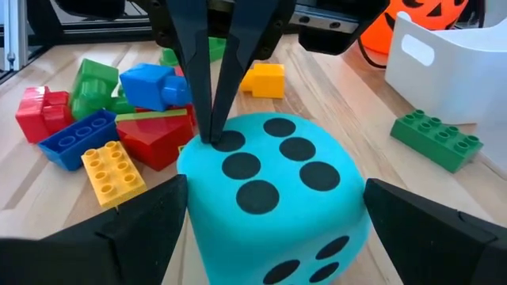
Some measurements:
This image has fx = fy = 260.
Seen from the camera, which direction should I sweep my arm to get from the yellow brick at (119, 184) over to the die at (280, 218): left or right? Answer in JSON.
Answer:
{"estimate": "right"}
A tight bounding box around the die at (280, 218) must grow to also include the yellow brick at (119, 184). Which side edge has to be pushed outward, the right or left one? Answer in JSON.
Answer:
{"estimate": "left"}
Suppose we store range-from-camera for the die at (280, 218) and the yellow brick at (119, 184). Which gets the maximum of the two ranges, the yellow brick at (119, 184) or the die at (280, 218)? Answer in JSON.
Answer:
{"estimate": "the yellow brick"}
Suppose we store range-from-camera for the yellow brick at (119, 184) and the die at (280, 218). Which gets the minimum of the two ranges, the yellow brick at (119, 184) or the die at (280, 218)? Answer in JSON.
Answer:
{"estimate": "the die"}
